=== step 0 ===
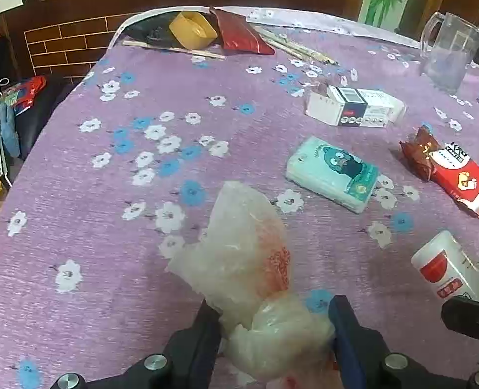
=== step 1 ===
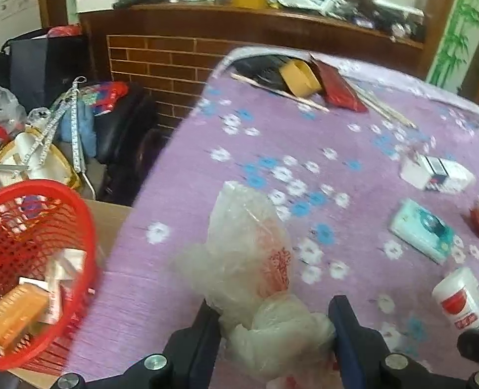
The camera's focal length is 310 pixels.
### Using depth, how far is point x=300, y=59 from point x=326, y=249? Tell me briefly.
Close to 0.403 meters.

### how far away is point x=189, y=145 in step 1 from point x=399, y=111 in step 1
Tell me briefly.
Looks like 0.429 meters.

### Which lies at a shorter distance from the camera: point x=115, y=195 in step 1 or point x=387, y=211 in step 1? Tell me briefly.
Closer: point x=387, y=211 in step 1

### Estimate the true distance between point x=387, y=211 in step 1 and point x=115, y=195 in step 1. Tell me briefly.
0.749 meters or so.

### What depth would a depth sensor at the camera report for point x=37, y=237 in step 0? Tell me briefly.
0.214 meters.

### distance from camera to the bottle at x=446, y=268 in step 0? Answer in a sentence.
It's 0.131 meters away.

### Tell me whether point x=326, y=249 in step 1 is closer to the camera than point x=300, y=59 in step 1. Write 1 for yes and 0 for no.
1

